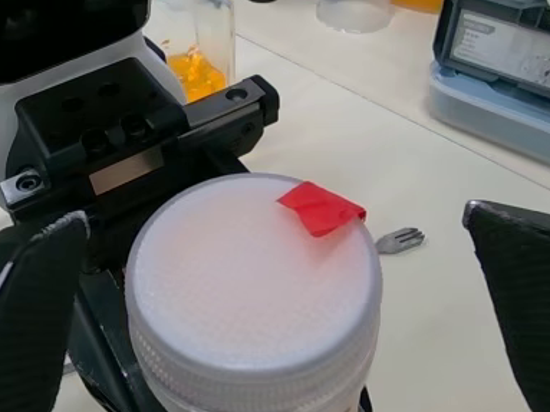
1. Between point 303,373 and the cap @ 252,290, what's the distance (millimetres)?
The cap @ 252,290 lies at a distance from point 303,373 of about 15mm.
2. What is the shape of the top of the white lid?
The top of the white lid is round.
3. Need the farther of point 23,108 and point 282,392 from the camera.
Of the two, point 23,108 and point 282,392, the farther is point 23,108.
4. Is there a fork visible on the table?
Yes, there is.
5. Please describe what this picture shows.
The picture shows a container with a white lid and a small red piece of material on top, surrounded by black gripper parts above a pale table that holds a fork and several other items.
6. Estimate depth: point 353,138. Answer in millimetres.
The z-distance from the camera to point 353,138 is 419mm.
